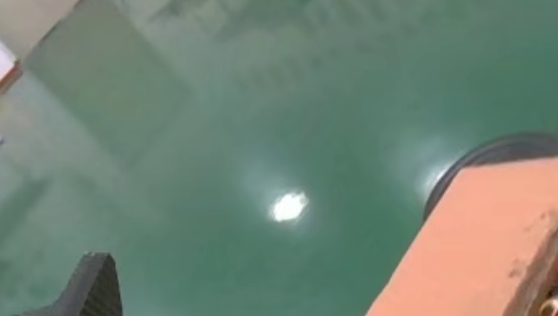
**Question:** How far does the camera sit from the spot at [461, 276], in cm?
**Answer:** 52.8 cm

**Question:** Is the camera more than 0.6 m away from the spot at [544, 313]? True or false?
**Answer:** false

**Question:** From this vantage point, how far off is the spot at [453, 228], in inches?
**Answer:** 22.7 in

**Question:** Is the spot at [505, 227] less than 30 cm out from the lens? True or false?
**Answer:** false

